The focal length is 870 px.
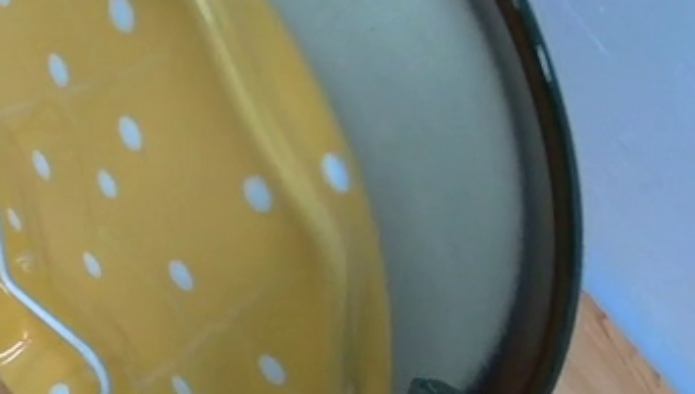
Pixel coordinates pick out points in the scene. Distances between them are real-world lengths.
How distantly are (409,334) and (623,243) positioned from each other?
0.229m

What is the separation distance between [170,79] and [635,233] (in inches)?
10.59

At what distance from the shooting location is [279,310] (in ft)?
0.554

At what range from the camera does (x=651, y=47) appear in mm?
316

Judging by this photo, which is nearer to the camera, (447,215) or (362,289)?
(362,289)

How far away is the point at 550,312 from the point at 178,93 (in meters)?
0.080

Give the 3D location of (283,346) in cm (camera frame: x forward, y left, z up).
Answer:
(17.2, 1.3, -3.0)

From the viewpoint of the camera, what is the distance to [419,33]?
6.55 inches

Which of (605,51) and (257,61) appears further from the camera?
(605,51)

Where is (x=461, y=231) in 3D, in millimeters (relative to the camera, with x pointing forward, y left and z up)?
(175, -21, -7)

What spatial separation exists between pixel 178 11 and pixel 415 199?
0.194 feet

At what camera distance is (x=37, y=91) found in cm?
20.4

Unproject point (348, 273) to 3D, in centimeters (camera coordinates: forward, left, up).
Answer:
(15.0, 0.0, -1.3)

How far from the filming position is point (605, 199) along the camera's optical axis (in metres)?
0.377

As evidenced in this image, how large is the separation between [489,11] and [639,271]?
26.7 cm

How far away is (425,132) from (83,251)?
0.100 meters

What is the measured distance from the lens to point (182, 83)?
159 mm

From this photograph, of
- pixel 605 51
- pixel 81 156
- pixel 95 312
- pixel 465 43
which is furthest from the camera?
pixel 605 51

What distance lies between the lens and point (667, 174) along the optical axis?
0.350m

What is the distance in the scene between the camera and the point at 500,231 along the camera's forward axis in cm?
17.2

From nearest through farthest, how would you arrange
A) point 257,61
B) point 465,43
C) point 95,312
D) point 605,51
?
point 257,61
point 465,43
point 95,312
point 605,51

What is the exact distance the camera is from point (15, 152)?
22.7cm

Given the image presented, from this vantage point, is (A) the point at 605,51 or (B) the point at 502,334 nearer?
(B) the point at 502,334
